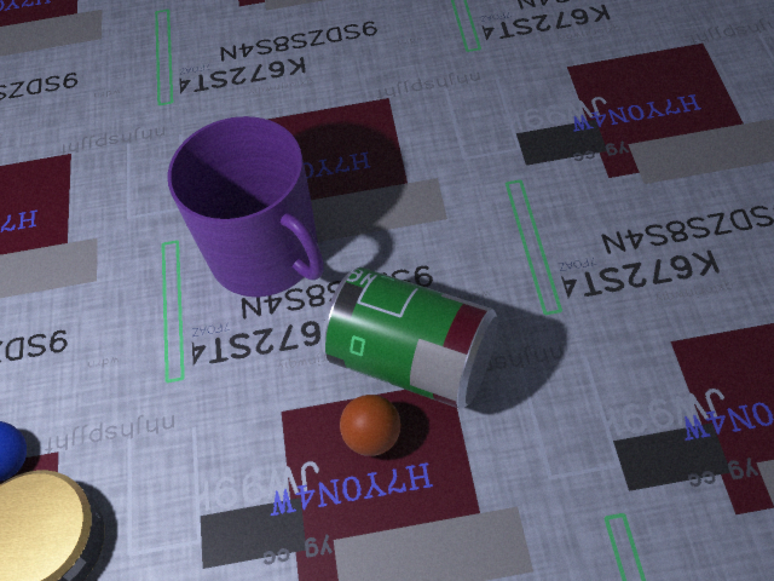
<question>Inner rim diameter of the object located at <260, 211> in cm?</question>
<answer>~9.4 cm.</answer>
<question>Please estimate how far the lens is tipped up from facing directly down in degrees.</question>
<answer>~33°.</answer>
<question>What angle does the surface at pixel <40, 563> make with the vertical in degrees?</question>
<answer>~90°.</answer>
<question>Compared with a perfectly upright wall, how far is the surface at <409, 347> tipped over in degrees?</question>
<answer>~51°.</answer>
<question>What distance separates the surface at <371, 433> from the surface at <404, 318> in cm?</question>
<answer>~8.1 cm.</answer>
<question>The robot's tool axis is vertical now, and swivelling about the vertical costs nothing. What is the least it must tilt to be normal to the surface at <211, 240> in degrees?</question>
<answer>~88°.</answer>
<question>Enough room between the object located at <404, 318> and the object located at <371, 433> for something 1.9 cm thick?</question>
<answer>No.</answer>
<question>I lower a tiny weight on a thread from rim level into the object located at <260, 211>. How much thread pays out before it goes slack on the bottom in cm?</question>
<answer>~10.4 cm.</answer>
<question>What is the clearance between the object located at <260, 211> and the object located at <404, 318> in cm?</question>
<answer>~2.5 cm.</answer>
